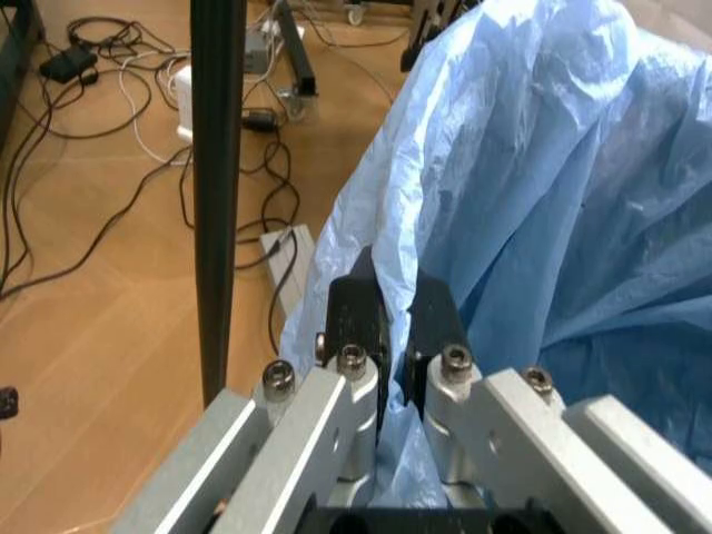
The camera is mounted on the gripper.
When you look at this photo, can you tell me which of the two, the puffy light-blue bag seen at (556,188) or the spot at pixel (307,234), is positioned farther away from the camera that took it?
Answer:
The spot at pixel (307,234) lies farther out.
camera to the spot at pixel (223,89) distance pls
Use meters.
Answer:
Looks like 0.317 m.
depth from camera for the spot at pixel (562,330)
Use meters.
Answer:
Somewhere near 0.202 m.
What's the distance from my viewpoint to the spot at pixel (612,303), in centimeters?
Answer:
Roughly 18.6 cm from the viewpoint.
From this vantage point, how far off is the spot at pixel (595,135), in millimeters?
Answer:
140 mm, roughly.
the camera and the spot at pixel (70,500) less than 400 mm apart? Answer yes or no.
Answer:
No
